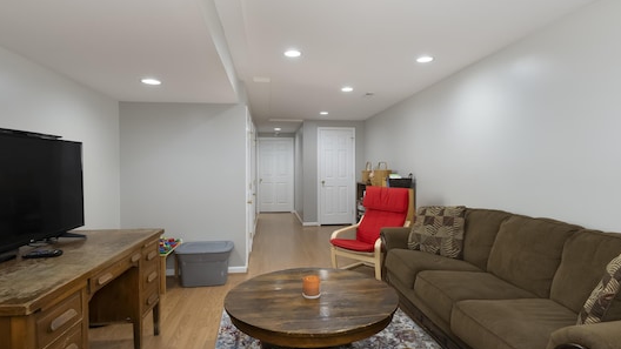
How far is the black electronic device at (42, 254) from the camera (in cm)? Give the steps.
Opposite edges: (21, 255), (63, 252)
Real span ≈ 21.2 cm
Span in pixels = √((63 - 21)² + (255 - 252)²) = 42 px
Focal length ≈ 320 px
Distance from the camera = focal length · real span / span in pixels = 320 · 21.2 / 42 = 161.5 cm
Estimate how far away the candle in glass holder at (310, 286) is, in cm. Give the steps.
Opposite edges: (311, 274), (311, 299)
Real span ≈ 14.7 cm
Span in pixels = 299 - 274 = 25 px
Distance from the camera = focal length · real span / span in pixels = 320 · 14.7 / 25 = 188.2 cm
